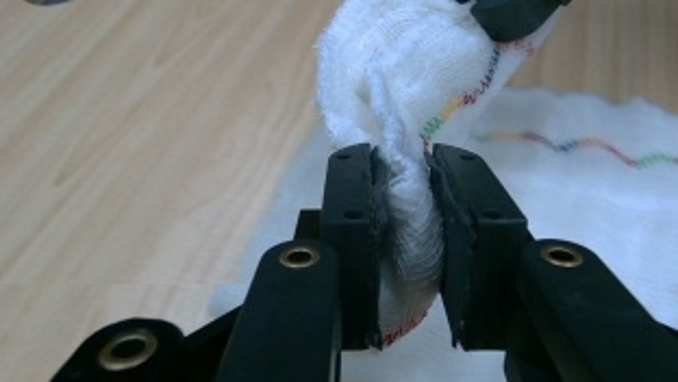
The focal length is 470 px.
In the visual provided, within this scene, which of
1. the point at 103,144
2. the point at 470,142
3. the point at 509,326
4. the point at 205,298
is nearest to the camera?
the point at 509,326

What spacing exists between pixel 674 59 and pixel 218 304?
9.01 inches

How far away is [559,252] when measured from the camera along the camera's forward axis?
73mm

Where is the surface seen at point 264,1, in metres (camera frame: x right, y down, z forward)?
(-0.041, -0.105, 0.265)

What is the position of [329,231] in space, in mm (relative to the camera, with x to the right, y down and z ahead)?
(-1, 7, 77)

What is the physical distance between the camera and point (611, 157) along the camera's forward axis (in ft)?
0.607

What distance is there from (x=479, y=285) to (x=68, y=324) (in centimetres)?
15.9

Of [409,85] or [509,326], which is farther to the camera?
[409,85]

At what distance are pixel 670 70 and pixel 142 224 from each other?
0.242 meters

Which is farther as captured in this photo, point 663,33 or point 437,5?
point 663,33

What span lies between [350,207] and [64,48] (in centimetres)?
24.6

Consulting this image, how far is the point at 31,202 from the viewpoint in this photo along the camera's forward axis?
207 millimetres

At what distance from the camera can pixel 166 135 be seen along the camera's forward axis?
219mm

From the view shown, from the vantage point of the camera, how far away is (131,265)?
0.185 metres

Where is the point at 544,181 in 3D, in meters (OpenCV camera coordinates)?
(0.081, -0.004, 0.180)

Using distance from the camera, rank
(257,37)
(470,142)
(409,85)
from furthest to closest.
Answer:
(257,37) > (470,142) > (409,85)

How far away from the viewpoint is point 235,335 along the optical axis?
0.193 ft

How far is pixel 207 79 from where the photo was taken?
9.31 inches

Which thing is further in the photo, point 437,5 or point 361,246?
point 437,5

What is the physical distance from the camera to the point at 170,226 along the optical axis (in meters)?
0.193

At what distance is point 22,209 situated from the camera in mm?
206

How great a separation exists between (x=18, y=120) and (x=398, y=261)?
22.3 cm
